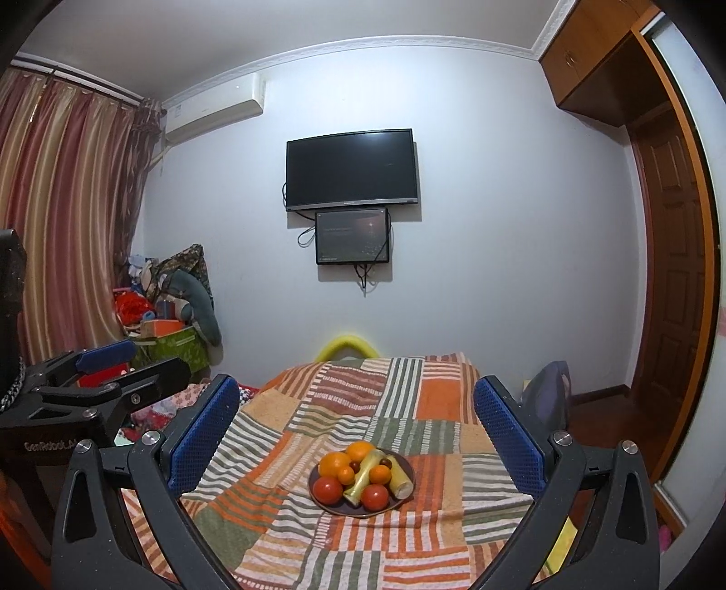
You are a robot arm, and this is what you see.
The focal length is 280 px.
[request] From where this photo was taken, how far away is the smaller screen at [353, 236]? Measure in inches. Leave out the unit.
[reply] 57.0
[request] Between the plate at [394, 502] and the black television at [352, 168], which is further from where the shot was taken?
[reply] black television
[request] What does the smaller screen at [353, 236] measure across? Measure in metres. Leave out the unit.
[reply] 0.407
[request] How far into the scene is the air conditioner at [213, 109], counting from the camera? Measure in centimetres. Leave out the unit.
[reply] 140.7
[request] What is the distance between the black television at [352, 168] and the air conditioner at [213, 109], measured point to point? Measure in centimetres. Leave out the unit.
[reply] 112.0
